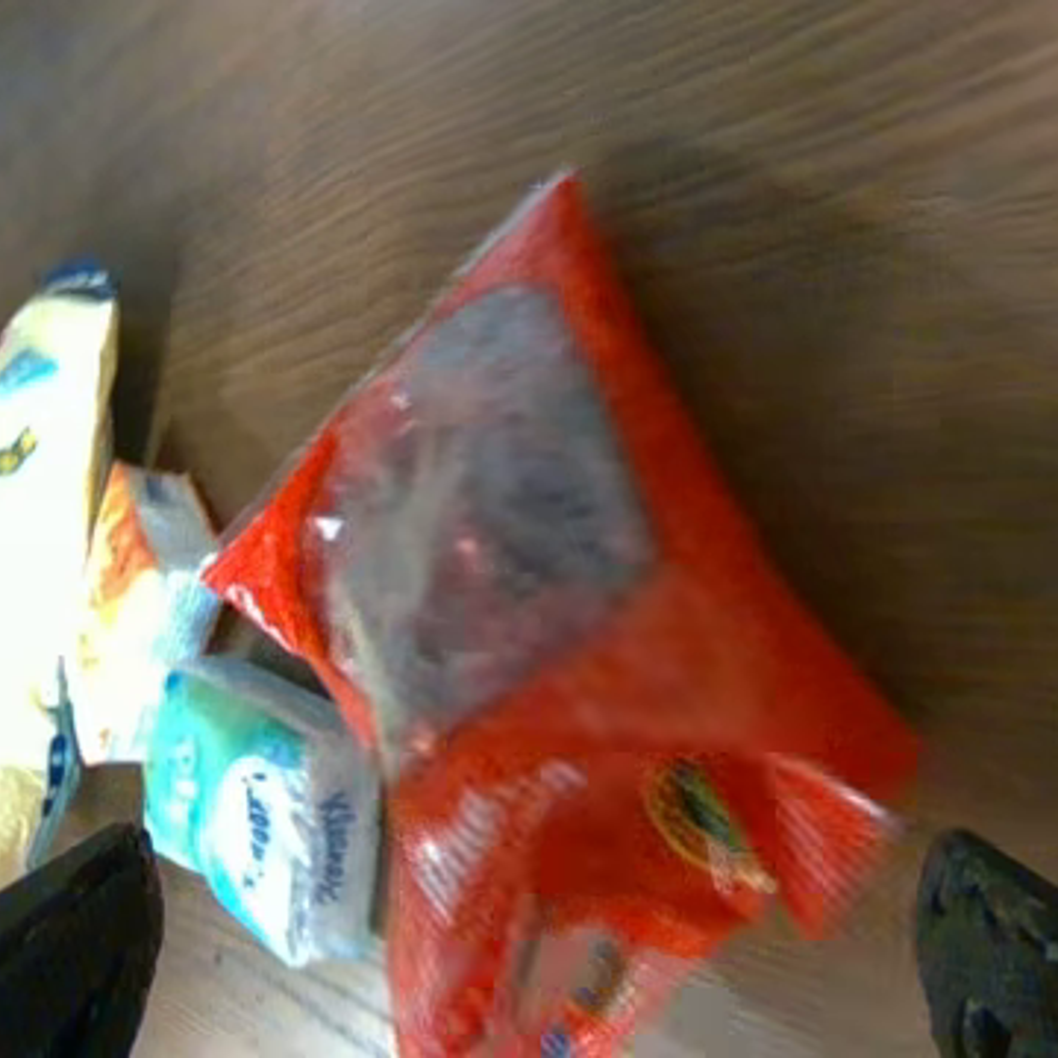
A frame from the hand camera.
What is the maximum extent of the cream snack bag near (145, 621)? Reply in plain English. A ruler laid along the cream snack bag near (145, 621) would read about 0.083m.
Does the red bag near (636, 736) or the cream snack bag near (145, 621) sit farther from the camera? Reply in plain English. Ranking the red bag near (636, 736) and the cream snack bag near (145, 621) by depth, the farther comes out as the cream snack bag.
